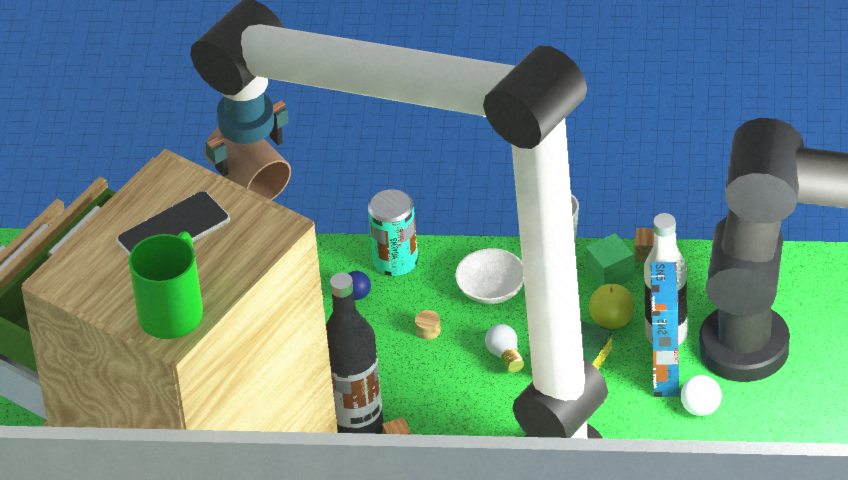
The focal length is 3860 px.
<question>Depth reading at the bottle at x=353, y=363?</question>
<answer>528 cm.</answer>
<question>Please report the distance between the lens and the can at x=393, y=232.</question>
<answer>556 cm.</answer>
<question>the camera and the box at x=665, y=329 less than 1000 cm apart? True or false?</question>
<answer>True.</answer>
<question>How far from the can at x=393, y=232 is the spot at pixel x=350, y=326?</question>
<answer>33 cm.</answer>
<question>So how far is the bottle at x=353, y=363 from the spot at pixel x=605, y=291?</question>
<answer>43 cm.</answer>
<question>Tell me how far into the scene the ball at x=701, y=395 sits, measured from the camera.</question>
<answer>537 cm.</answer>
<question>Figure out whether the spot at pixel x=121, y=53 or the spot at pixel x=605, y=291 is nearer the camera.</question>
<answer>The spot at pixel x=605, y=291.</answer>
